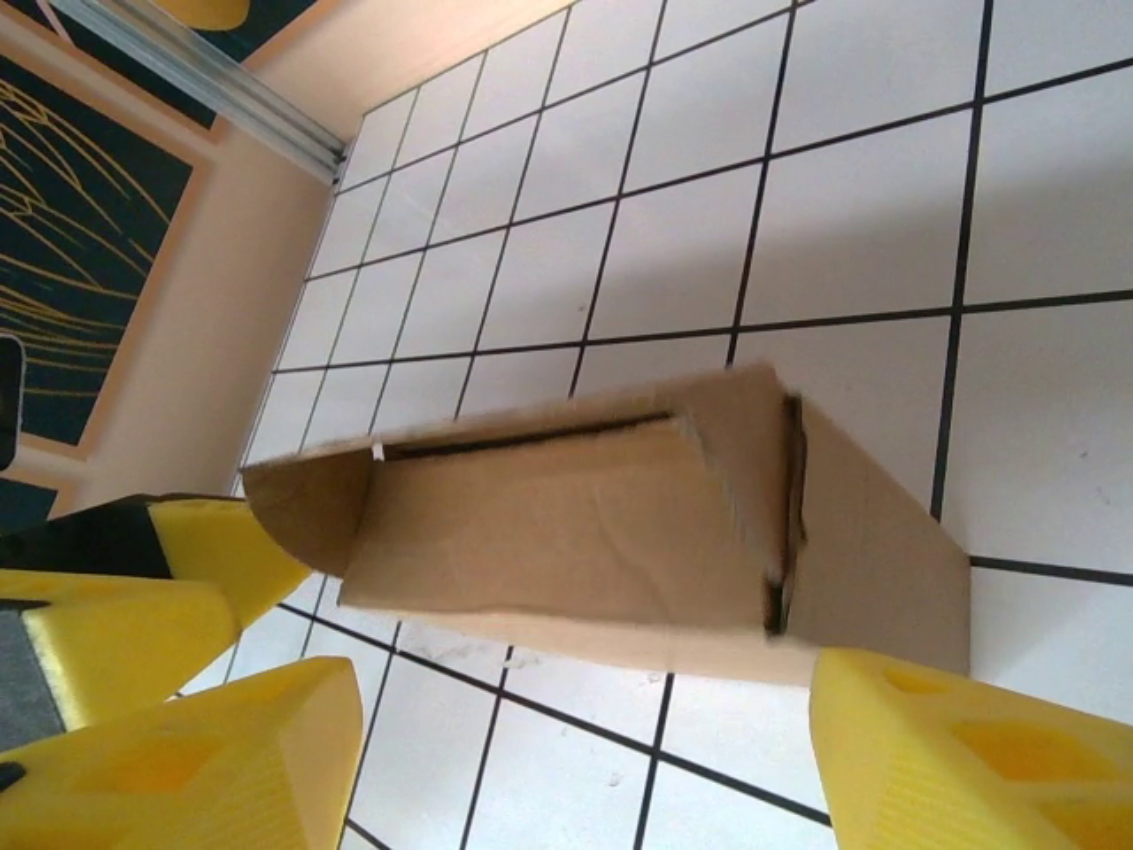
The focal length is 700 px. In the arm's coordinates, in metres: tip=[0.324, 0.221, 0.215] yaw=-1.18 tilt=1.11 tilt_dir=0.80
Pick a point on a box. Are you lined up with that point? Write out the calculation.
Box: pixel (443, 526)
Going straight down, the gripper lands at: (963, 757)
Error right in the image: about -0.073 m
Error up in the image: about 0.052 m
Image right, in the arm's axes = (cos(yaw), sin(yaw)) = (cos(-1.18), sin(-1.18)) = (0.381, -0.925)
Image up, in the arm's axes = (-sin(yaw), cos(yaw)) = (0.925, 0.381)
Move = error right * image right + error up * image up = -0.073 * (0.381, -0.925) + 0.052 * (0.925, 0.381) = (0.020, 0.087) m
New position = tip + move = (0.324, 0.221) + (0.020, 0.087) = (0.344, 0.308) m
Length of the move = sqrt(0.020^2 + 0.087^2) = 0.089 m
Lined up (within 0.02 m)? 0.089 >= 0.02, so no
